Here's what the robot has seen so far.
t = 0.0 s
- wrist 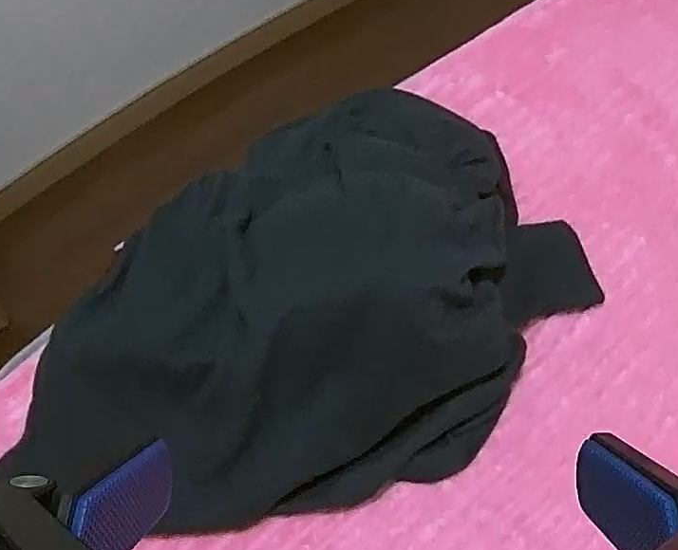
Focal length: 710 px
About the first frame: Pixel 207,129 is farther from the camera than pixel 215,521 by 117.8 cm.
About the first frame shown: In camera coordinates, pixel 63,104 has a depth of 159.7 cm.
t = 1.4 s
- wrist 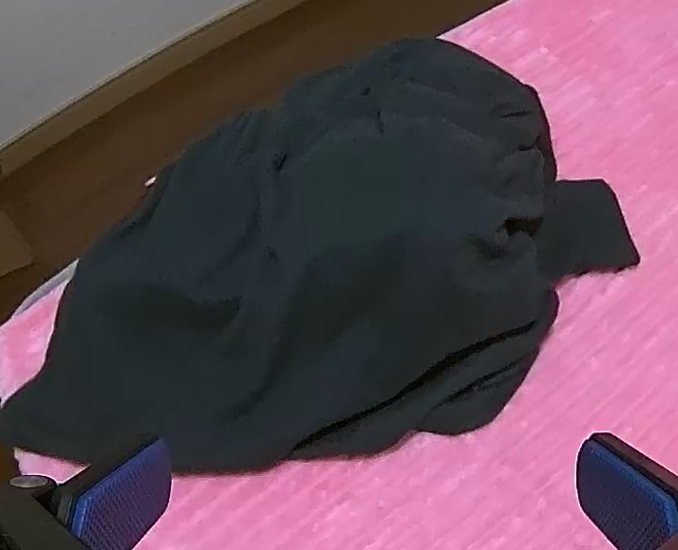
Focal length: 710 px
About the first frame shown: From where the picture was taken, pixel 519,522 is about 48.9 cm away.
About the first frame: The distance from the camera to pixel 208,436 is 52.0 cm.
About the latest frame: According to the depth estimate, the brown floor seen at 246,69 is 167.9 cm from the camera.
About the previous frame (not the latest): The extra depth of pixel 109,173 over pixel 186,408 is 113.9 cm.
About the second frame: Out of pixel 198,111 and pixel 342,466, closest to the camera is pixel 342,466.
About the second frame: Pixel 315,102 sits 60.9 cm from the camera.
